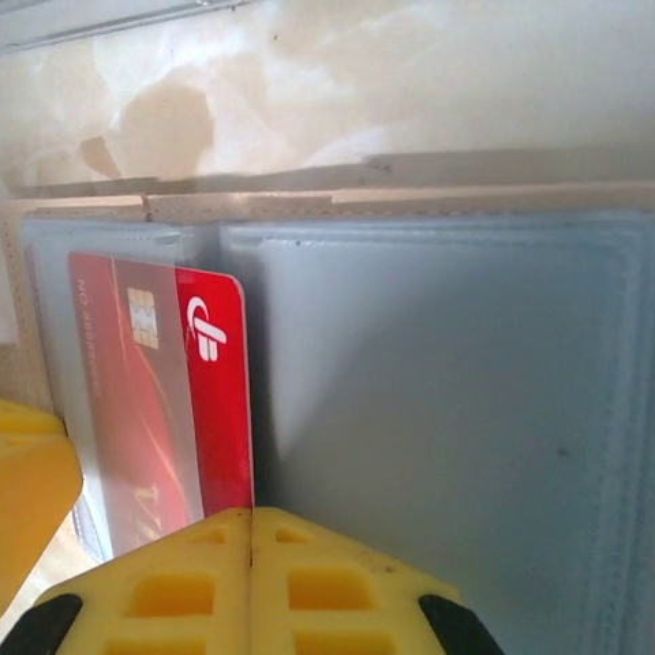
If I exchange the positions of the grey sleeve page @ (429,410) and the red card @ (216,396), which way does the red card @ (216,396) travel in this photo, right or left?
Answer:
right
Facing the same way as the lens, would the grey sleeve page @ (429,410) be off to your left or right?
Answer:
right
